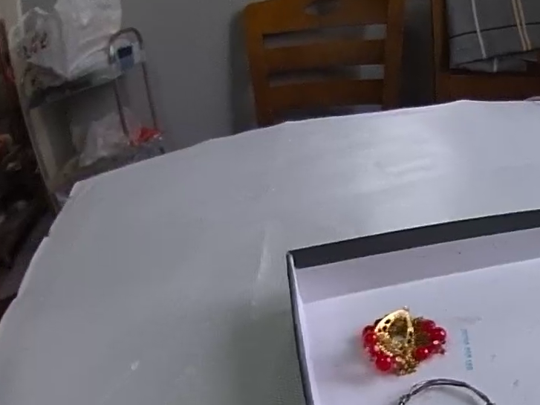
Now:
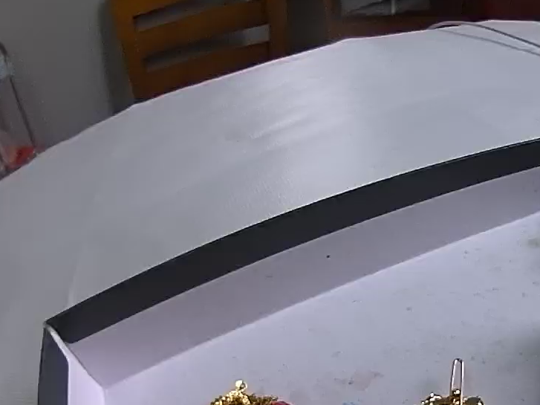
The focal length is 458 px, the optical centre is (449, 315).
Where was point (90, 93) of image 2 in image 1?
[213, 93]
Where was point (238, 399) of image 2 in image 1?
[403, 315]
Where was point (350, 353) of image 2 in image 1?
[465, 306]
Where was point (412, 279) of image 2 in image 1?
[504, 275]
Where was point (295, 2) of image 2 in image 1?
[409, 48]
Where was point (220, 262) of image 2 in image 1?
[401, 242]
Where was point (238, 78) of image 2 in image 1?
[375, 118]
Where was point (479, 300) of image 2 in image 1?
out of view
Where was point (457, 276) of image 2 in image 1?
[530, 278]
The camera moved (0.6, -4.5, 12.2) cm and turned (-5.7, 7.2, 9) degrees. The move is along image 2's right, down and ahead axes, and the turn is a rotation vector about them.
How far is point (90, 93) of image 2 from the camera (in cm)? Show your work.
Match in image 1: (213, 93)
Lens distortion: too large to triangulate
Depth ≈ 75.0 cm
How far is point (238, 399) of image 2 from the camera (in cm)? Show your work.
Match in image 1: (403, 315)
Lens distortion: too large to triangulate
Depth ≈ 13.3 cm
